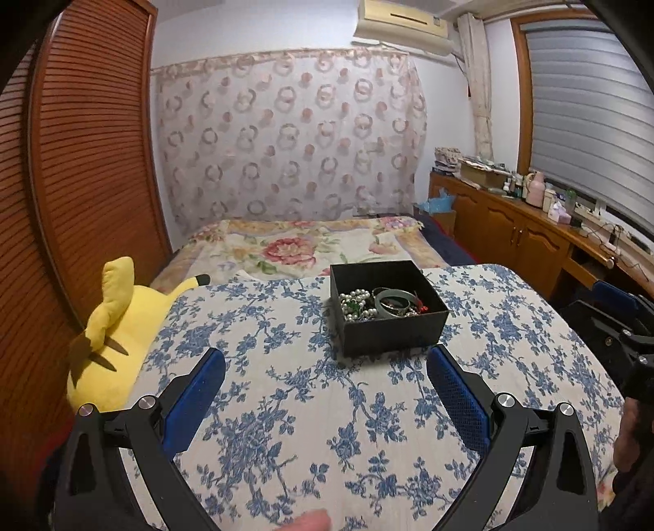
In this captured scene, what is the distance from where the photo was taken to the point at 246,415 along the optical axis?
220 millimetres

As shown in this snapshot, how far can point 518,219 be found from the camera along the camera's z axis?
3.888ft

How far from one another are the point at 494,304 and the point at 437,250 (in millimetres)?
870

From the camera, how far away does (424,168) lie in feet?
6.80

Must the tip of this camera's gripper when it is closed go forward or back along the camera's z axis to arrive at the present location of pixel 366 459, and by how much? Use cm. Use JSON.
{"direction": "forward", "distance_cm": 5.1}

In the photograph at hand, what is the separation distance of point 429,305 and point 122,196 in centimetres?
109.8

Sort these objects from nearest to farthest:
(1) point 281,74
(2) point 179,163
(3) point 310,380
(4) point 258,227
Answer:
(3) point 310,380
(4) point 258,227
(1) point 281,74
(2) point 179,163

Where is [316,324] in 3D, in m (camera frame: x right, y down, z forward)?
(-0.015, 0.063, 0.341)

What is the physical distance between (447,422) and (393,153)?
2.18 m

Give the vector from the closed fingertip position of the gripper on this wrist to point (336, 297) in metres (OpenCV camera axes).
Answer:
(0.012, -0.010, 0.187)

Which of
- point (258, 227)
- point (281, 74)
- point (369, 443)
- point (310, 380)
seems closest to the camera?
point (369, 443)

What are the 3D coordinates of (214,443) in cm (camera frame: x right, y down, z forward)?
(-10.9, 16.1, 18.8)

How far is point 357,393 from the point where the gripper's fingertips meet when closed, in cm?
14.8

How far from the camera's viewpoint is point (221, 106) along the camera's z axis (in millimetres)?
1538

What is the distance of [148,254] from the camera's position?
0.94 meters

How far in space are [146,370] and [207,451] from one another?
150 mm

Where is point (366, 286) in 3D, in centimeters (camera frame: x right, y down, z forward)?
(6.1, 1.3, 38.2)

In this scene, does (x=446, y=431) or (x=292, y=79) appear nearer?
(x=446, y=431)

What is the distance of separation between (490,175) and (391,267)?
5.438 ft

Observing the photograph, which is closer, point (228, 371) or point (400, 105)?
point (228, 371)

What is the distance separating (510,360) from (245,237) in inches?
50.00

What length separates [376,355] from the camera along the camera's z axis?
29.1 cm

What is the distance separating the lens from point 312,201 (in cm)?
210.3

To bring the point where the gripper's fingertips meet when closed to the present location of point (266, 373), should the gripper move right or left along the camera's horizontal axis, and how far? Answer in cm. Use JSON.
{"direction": "left", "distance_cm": 6.9}

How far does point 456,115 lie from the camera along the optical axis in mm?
1795

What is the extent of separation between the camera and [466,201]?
167.1cm
